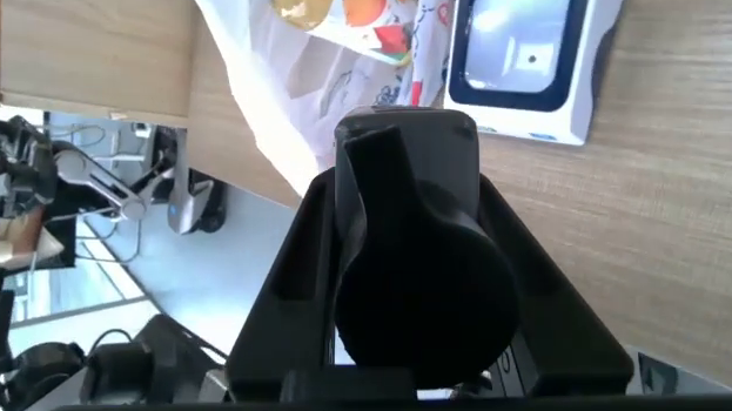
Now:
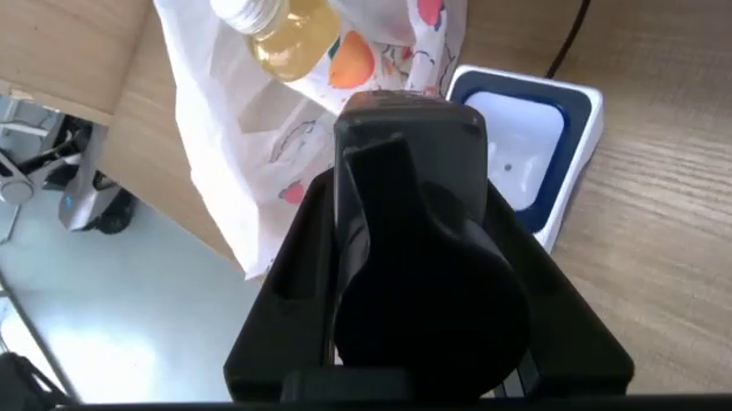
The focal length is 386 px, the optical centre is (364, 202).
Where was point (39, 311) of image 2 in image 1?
[173, 308]
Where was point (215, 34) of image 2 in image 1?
[248, 10]
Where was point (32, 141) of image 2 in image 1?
[135, 167]
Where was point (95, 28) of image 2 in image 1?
[158, 45]
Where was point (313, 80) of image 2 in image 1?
[331, 23]
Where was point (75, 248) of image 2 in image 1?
[188, 249]
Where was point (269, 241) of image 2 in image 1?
hidden
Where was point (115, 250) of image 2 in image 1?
[218, 245]
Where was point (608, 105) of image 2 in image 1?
out of view
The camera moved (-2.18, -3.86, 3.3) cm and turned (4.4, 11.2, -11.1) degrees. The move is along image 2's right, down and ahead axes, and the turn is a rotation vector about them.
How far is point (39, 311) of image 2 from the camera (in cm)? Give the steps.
Match in image 1: (173, 308)
Lens distortion: small
Corrected for the turn = (173, 308) rotated by (-4.4, -11.2, 11.1) degrees = (38, 304)
Shift in y = 304 - 311 = -7 px, too small to triangulate
Depth by eye ~ 210.2 cm
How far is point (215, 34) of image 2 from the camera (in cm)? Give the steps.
Match in image 1: (248, 10)
Lens distortion: small
Corrected for the turn = (248, 10) rotated by (-4.4, -11.2, 11.1) degrees = (205, 7)
Shift in y = 7 - 34 = -27 px
Pixels from centre = 7 - 202 = -195 px
Depth = (focal length * move down - pixels from centre * move ahead) / shift = (386 * (-3.86) - (-195) * 3.3) / (-27) = (-1489.96 - (-643.5)) / (-27) = -846.46 / (-27) = 31.4 cm
